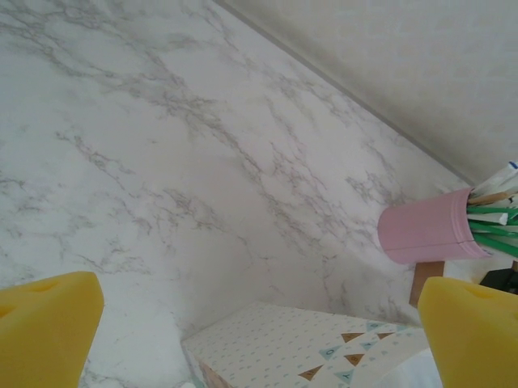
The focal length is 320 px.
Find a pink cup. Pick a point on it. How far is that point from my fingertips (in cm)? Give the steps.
Where the fingertips would meet: pixel (261, 291), depth ≈ 9.5 cm
Pink cup: pixel (429, 229), depth ≈ 47.1 cm
Forward = object depth − fingertip depth = 47.1 − 9.5 = 37.6 cm
Right of the fingertips ≈ 25.7 cm
Down from the fingertips ≈ 2.5 cm
Distance = √(forward² + right² + down²) = √(37.6² + 25.7² + 2.5²) = 45.6 cm
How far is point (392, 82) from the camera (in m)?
0.585
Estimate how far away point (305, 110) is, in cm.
55.1
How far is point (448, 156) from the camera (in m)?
0.703
